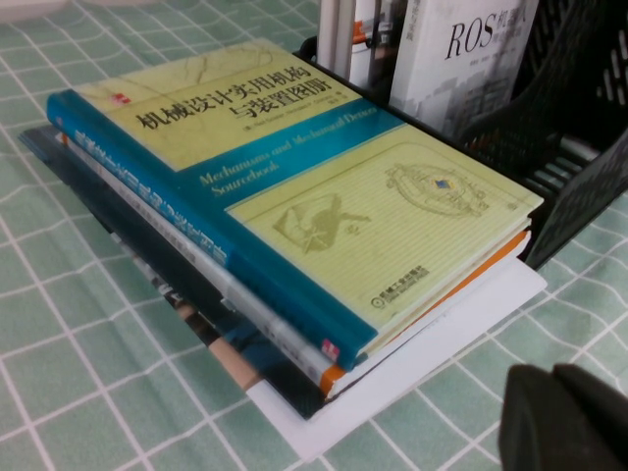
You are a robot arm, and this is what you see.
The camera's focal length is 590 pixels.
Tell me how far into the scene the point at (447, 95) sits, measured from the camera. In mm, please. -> 482 millimeters from the camera.
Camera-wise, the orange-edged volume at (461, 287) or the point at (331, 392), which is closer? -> The point at (331, 392), I think.
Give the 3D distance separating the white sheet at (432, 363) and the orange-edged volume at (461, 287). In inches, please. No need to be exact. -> roughly 2 inches
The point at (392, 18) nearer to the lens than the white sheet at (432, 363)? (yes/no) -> No
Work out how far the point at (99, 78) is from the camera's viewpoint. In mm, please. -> The depth is 557 millimeters.
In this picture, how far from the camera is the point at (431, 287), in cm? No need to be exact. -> Somewhere near 30 centimeters.
